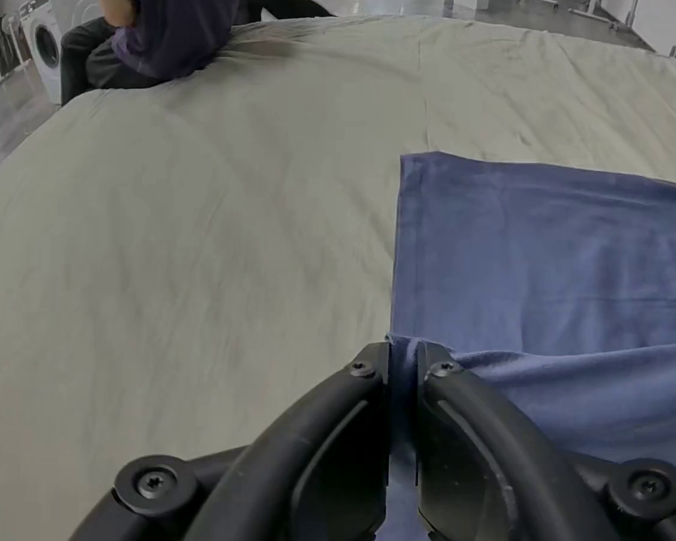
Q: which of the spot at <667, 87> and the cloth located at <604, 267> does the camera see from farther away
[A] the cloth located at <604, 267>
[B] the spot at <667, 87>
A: [B]
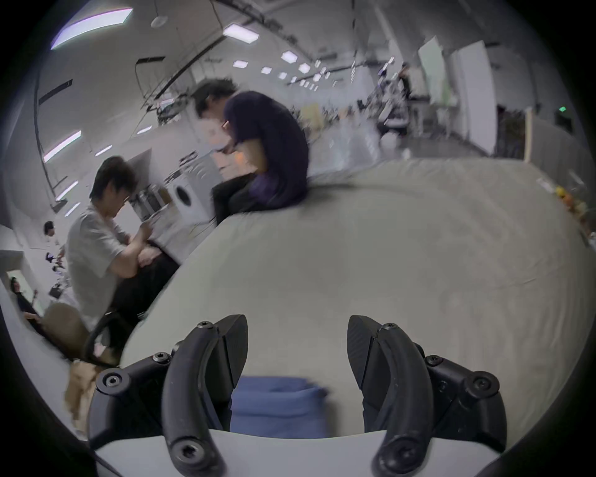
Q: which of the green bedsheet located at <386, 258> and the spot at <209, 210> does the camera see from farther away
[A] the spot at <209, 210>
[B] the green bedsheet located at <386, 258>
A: [A]
